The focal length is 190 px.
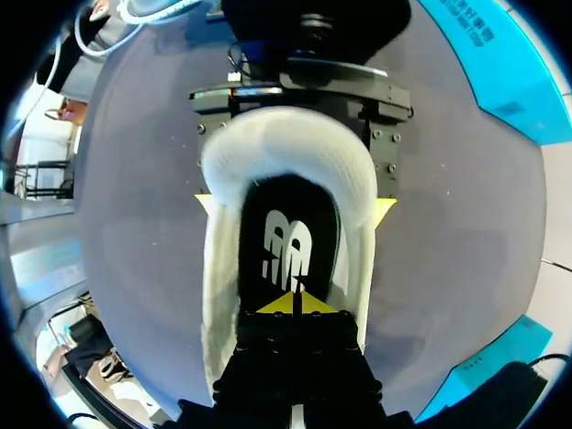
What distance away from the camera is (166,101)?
0.514 feet

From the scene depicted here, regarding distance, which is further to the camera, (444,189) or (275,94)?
(444,189)

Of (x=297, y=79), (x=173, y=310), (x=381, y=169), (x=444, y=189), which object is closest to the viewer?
(x=297, y=79)

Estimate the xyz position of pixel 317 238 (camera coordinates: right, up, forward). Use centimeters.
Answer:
(1.8, -1.4, 11.2)

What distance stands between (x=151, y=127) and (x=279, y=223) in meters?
0.184

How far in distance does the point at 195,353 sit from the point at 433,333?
299 mm

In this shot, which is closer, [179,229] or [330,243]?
[330,243]

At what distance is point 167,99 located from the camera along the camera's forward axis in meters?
0.156

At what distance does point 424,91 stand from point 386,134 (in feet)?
0.399

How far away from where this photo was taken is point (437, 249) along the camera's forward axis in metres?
0.144

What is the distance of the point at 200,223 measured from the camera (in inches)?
6.34

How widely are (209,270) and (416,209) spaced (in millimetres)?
166

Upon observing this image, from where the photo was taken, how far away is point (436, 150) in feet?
0.451

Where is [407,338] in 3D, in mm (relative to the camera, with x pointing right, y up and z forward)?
(135, -140, 153)

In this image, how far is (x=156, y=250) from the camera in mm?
168

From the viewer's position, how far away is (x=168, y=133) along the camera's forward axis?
15.8cm

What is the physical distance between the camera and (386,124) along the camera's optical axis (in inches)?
3.84

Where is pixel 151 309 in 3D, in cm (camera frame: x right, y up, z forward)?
(-17.2, -11.5, 17.7)

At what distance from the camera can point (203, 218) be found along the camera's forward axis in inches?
6.32

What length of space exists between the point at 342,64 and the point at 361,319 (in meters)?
0.129

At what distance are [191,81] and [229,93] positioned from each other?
12.1 cm

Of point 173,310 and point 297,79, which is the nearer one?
point 297,79

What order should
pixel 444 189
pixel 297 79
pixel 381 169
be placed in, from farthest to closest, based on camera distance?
pixel 444 189
pixel 381 169
pixel 297 79
